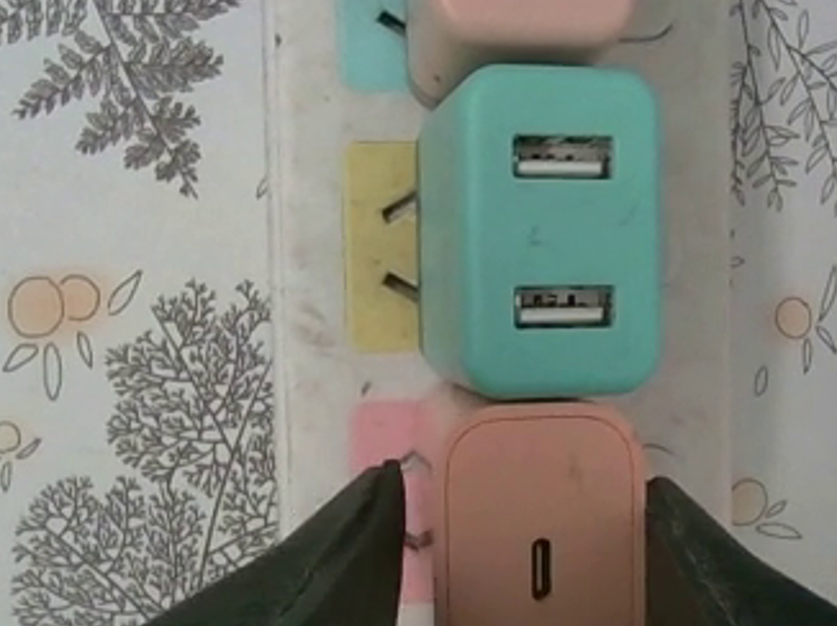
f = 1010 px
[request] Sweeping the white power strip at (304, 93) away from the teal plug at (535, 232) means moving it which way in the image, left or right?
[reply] left
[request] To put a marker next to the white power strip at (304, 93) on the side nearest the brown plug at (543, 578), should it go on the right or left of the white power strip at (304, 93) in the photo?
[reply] right
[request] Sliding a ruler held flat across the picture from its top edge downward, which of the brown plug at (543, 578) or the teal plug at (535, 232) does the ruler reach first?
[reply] the teal plug
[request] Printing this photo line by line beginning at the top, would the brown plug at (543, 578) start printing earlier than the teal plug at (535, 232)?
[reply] no
